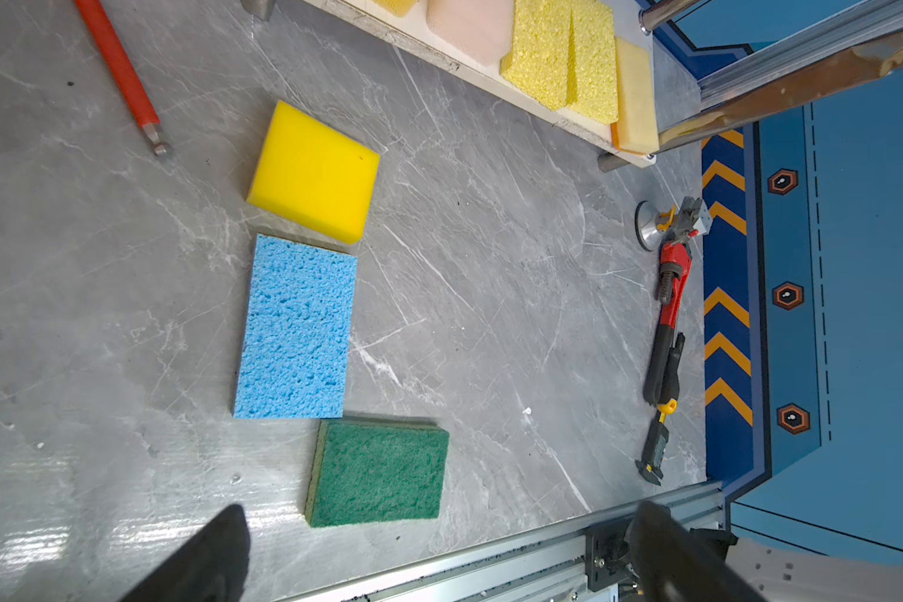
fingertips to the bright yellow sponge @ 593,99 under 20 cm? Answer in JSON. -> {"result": false}
